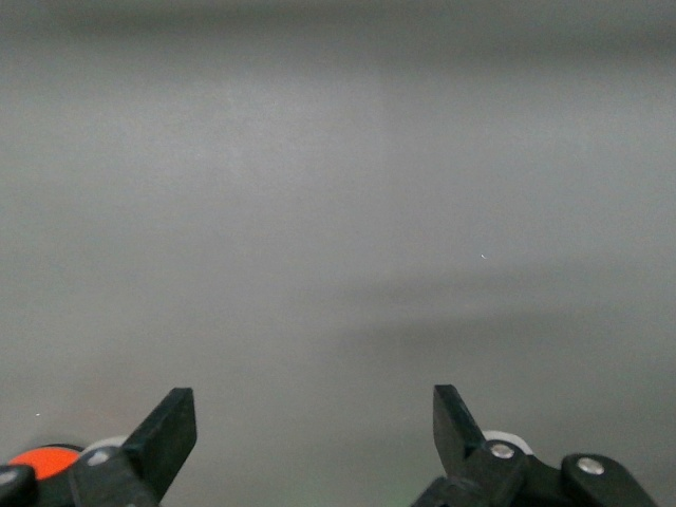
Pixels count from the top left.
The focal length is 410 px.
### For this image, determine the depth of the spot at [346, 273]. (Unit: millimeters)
603 mm

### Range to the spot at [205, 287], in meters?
0.599 m

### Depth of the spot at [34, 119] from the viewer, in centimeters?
55.3 cm

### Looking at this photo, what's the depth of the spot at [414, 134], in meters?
0.574 m

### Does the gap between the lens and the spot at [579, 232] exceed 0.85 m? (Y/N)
N

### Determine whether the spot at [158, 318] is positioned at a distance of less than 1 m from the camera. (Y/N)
Y

